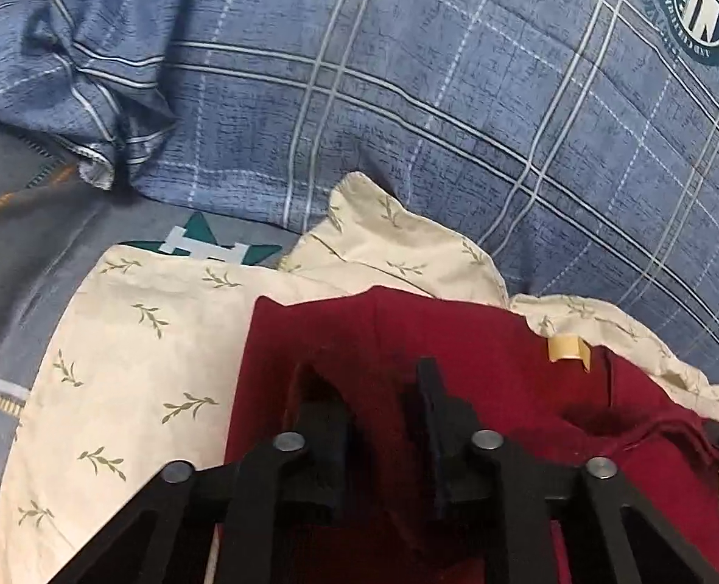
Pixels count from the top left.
Work out how far the small tan tag at [568, 348] is from the camera's viewpoint. Use metres. Reply in plain English. Answer: Around 0.230 m.
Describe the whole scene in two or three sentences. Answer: Several pieces of fabric lie together, including a dark red one with a small yellowish tag, a cream one with a green leaf print, and a blue plaid one at the top. Greyish fabric with a dark green star design shows on the left. Black gripper fingers with round metal fasteners reach in from the bottom.
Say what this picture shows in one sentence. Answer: A black gripper is over a dark red piece of fabric, with cream leaf-print cloth and blue plaid fabric behind it.
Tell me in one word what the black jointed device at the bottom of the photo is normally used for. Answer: Gripping
